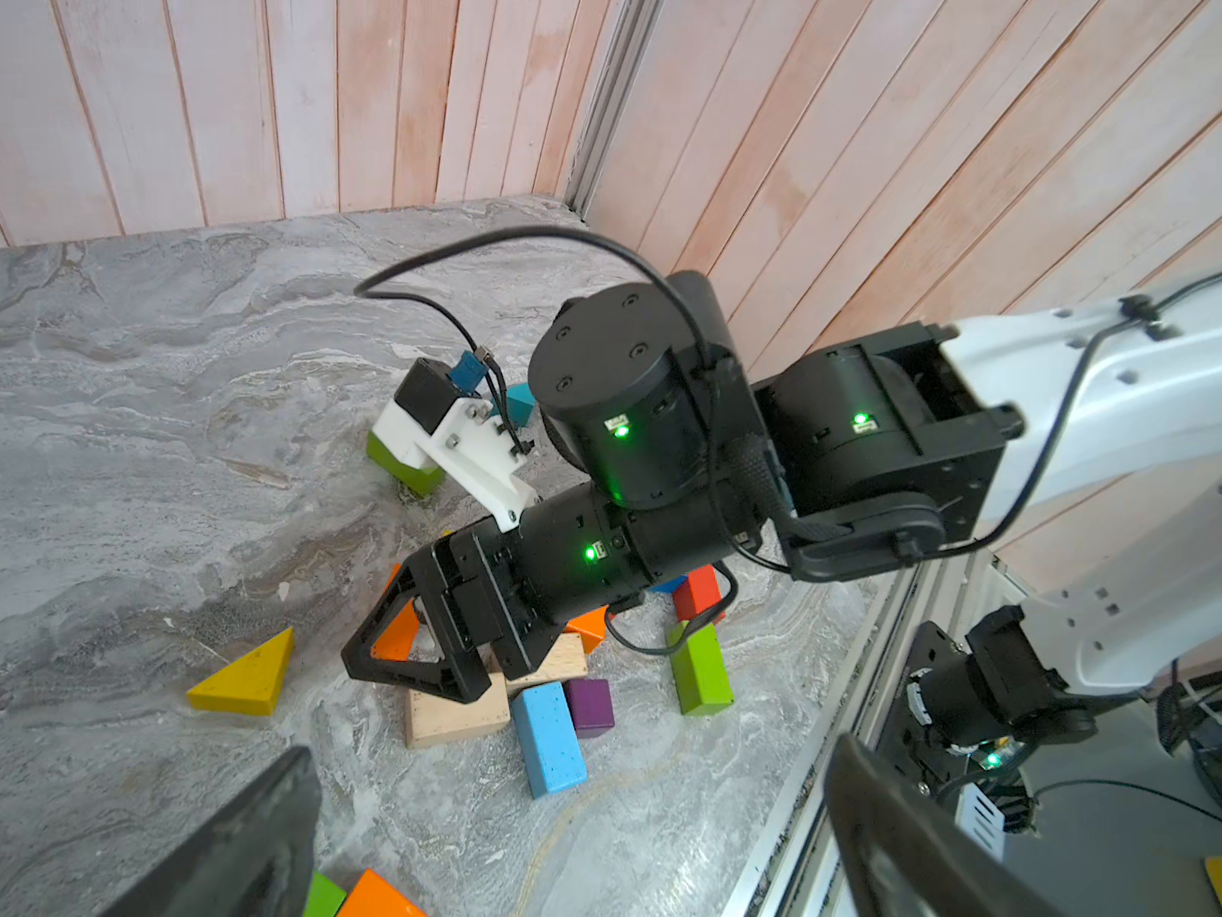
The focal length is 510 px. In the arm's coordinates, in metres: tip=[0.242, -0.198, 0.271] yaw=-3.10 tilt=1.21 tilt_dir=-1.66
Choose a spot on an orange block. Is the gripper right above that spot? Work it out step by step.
Orange block: pixel (373, 889)
Going straight down, the gripper lands at: (418, 884)
Error right in the image ≈ -0.023 m
Error up in the image ≈ -0.005 m
Image right, in the arm's axes = (cos(yaw), sin(yaw)) = (cos(-3.10), sin(-3.10)) = (-0.999, -0.042)
Image up, in the arm's axes = (-sin(yaw), cos(yaw)) = (0.042, -0.999)
Move = error right * image right + error up * image up = -0.023 * (-0.999, -0.042) + (-0.005) * (0.042, -0.999) = (0.023, 0.006) m
Goal = tip + move = (0.242, -0.198) + (0.023, 0.006) = (0.265, -0.192) m
Distance to move = sqrt(0.023^2 + 0.006^2) = 0.024 m
Lined up (within 0.02 m)? 0.024 >= 0.02, so no
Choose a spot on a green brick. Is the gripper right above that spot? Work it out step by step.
Green brick: pixel (699, 670)
Going straight down, the gripper lands at: (418, 884)
Error right in the image ≈ 0.179 m
Error up in the image ≈ 0.120 m
Image right, in the arm's axes = (cos(yaw), sin(yaw)) = (cos(-3.10), sin(-3.10)) = (-0.999, -0.042)
Image up, in the arm's axes = (-sin(yaw), cos(yaw)) = (0.042, -0.999)
Move = error right * image right + error up * image up = 0.179 * (-0.999, -0.042) + 0.120 * (0.042, -0.999) = (-0.174, -0.127) m
Goal = tip + move = (0.242, -0.198) + (-0.174, -0.127) = (0.068, -0.325) m
Distance to move = sqrt((-0.174)^2 + (-0.127)^2) = 0.215 m
Lined up (within 0.02 m)? 0.215 >= 0.02, so no
